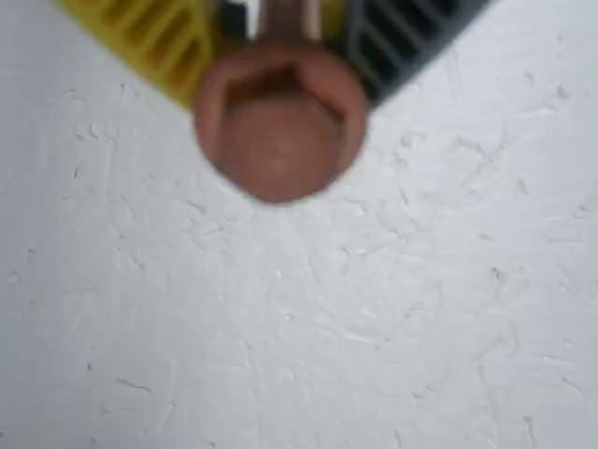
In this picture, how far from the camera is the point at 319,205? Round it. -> 31 cm.
